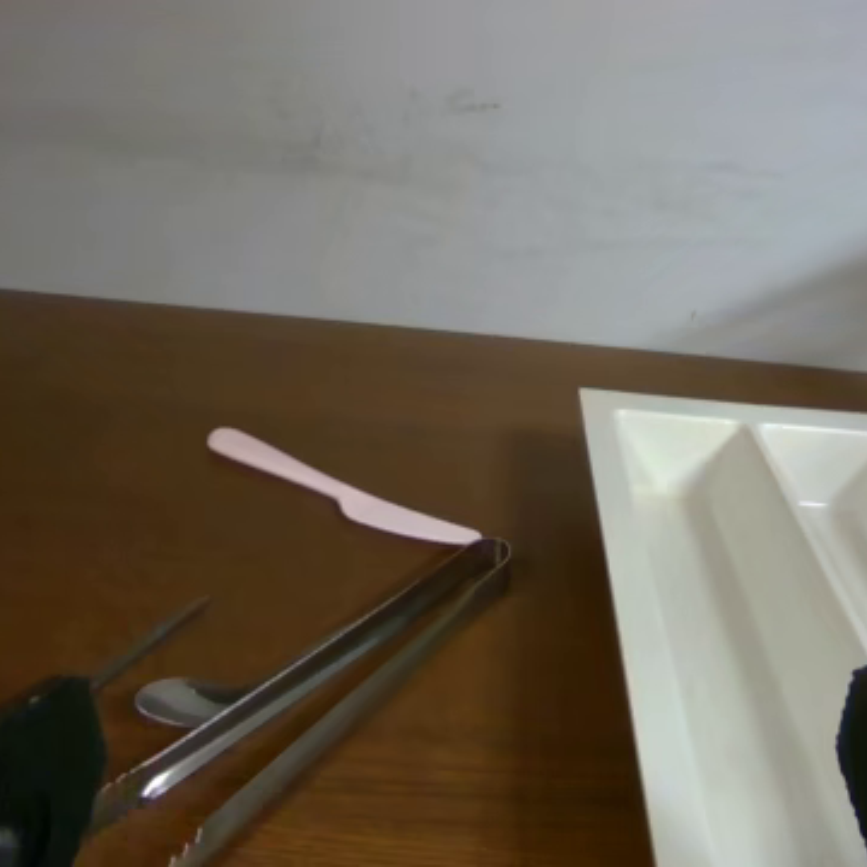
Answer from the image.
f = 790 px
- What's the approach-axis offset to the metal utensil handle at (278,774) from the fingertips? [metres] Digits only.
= 0.12
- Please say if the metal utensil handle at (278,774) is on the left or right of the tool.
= left
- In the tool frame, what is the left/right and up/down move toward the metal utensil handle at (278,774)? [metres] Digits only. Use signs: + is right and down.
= -0.07, 0.15
